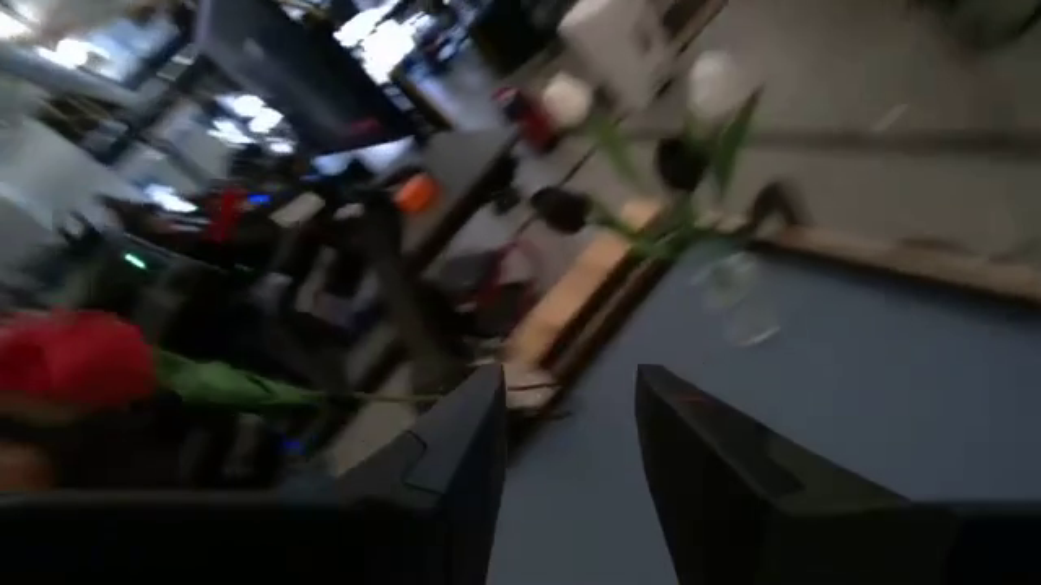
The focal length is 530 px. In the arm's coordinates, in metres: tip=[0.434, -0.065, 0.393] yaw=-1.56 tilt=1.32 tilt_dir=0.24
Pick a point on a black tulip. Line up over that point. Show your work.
Black tulip: pixel (561, 205)
Spot straight below the gripper: below the picture
Error right in the picture: about -0.064 m
Error up in the picture: about 0.273 m
Picture right, in the arm's axes = (cos(yaw), sin(yaw)) = (cos(-1.56), sin(-1.56)) = (0.011, -1.000)
Picture up, in the arm's axes = (-sin(yaw), cos(yaw)) = (1.000, 0.011)
Move = error right * picture right + error up * picture up = -0.064 * (0.011, -1.000) + 0.273 * (1.000, 0.011) = (0.272, 0.067) m
Target = tip + move = (0.434, -0.065) + (0.272, 0.067) = (0.706, 0.002) m
Distance to move = sqrt(0.272^2 + 0.067^2) = 0.280 m
Lined up before moving (within 0.02 m)? 0.280 >= 0.02, so no
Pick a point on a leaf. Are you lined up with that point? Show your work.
Leaf: pixel (736, 132)
Spot straight below the gripper: below the picture
Error right in the picture: about 0.062 m
Error up in the picture: about 0.313 m
Picture right, in the arm's axes = (cos(yaw), sin(yaw)) = (cos(-1.56), sin(-1.56)) = (0.011, -1.000)
Picture up, in the arm's axes = (-sin(yaw), cos(yaw)) = (1.000, 0.011)
Move = error right * picture right + error up * picture up = 0.062 * (0.011, -1.000) + 0.313 * (1.000, 0.011) = (0.314, -0.059) m
Target = tip + move = (0.434, -0.065) + (0.314, -0.059) = (0.748, -0.124) m
Distance to move = sqrt(0.314^2 + (-0.059)^2) = 0.319 m
Lined up (within 0.02 m)? 0.319 >= 0.02, so no
